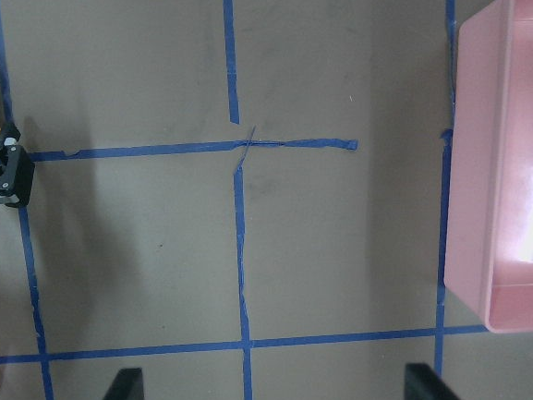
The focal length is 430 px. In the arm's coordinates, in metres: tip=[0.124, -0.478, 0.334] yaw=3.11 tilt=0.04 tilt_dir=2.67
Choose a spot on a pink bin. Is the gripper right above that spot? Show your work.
Pink bin: at (489, 268)
Spot straight below the gripper: (242, 237)
Offset right in the image ≈ 0.228 m
Offset up in the image ≈ -0.021 m
Image right, in the arm's axes = (cos(yaw), sin(yaw)) = (cos(3.11), sin(3.11)) = (-1.000, 0.032)
Image up, in the arm's axes = (-sin(yaw), cos(yaw)) = (-0.032, -1.000)
Move = offset right × image right + offset up × image up = 0.228 × (-1.000, 0.032) + (-0.021) × (-0.032, -1.000) = (-0.227, 0.028) m
Target = tip + move = (0.124, -0.478) + (-0.227, 0.028) = (-0.103, -0.450) m
Length of the move = √((-0.227)² + 0.028²) = 0.229 m
Lined up (within 0.02 m)? 0.229 ≥ 0.02, so no
